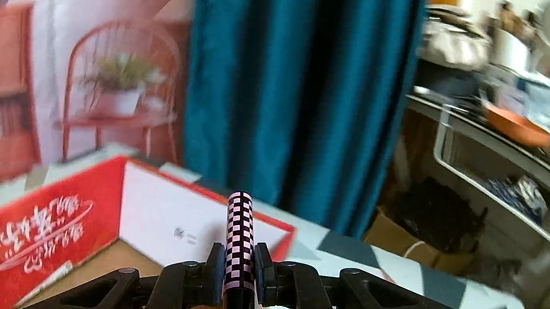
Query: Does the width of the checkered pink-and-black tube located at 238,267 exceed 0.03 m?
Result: Nope.
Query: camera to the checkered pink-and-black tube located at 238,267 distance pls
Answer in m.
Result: About 0.115 m.
